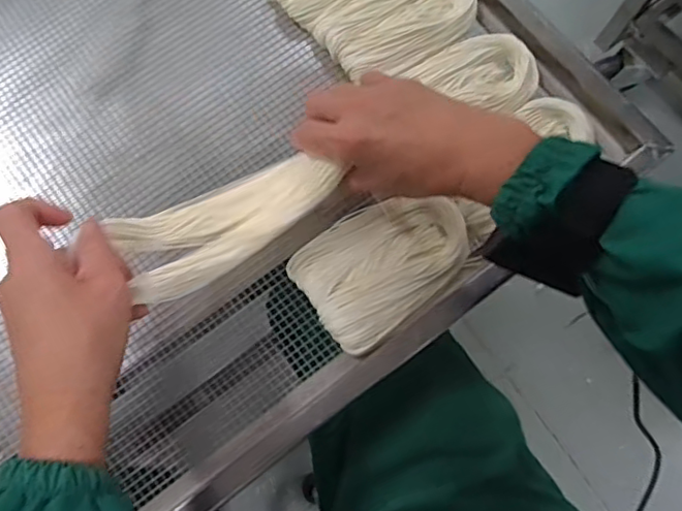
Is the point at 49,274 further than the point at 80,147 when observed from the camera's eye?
No

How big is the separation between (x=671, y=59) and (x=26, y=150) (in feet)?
3.55

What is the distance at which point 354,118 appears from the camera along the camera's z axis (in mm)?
415

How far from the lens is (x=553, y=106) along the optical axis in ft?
1.74

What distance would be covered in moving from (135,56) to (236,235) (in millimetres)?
209

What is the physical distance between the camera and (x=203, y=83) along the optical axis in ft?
1.74

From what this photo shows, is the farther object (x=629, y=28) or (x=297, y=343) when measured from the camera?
(x=629, y=28)

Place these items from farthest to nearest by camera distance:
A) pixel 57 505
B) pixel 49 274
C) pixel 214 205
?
1. pixel 214 205
2. pixel 49 274
3. pixel 57 505

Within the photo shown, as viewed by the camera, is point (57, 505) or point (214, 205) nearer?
point (57, 505)

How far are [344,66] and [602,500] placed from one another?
3.044 ft

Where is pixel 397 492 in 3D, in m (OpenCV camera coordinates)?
(0.041, 0.175, 0.460)

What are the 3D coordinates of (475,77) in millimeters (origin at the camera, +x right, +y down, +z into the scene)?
(114, -152, 535)

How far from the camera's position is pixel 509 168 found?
377 millimetres

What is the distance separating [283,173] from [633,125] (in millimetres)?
295

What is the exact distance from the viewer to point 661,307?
0.36 m

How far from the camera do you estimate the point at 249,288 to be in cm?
47.9

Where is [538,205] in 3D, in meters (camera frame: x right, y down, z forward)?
(0.112, -0.028, 0.361)

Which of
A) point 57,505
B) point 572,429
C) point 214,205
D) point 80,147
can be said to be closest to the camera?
point 57,505

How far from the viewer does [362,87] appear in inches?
17.23

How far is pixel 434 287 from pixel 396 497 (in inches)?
6.24

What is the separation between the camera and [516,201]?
0.37m

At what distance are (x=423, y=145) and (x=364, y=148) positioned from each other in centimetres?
4.0

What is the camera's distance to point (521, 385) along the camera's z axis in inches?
45.87
